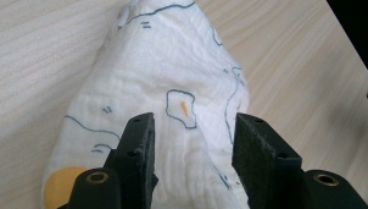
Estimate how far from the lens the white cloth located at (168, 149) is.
134 mm.
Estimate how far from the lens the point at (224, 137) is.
189 mm.
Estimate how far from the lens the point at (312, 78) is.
303 mm.
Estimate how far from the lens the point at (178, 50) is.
161 mm.
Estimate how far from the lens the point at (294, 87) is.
280 mm.
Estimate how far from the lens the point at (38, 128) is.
143 mm.
